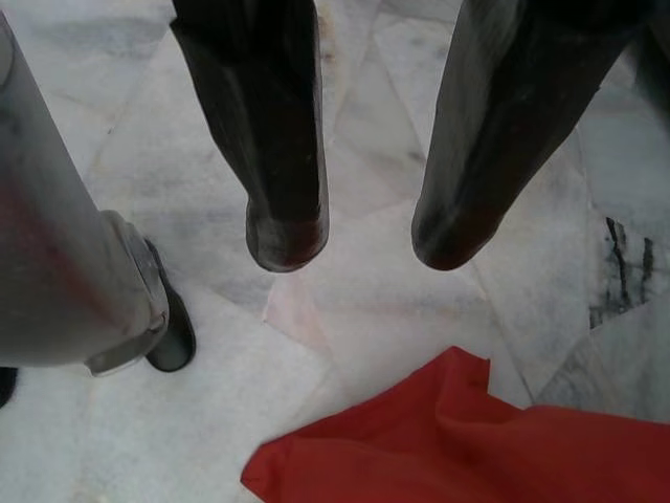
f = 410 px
Question: From the camera, how far is the floor at (398,314)? (in metres) Format: JSON
Answer: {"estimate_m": 0.618}

Question: Not the pixel distance, the real one: how far is the surface at (648,151) from the floor at (398,314)? (in metres) Format: JSON
Answer: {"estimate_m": 0.631}

Question: distance camera the surface at (555,451)
(in metres) Format: JSON
Answer: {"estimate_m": 0.277}

Question: Is distance camera to the surface at (648,151) smaller than 0.49 metres? Format: JSON
Answer: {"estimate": false}

Question: The surface at (64,68) or the surface at (284,148), farther from camera? Format: JSON
Answer: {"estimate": "surface at (64,68)"}

Question: Is the surface at (292,246) nearer to the point the photo was taken from than the surface at (631,271)? Format: JSON
Answer: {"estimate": true}

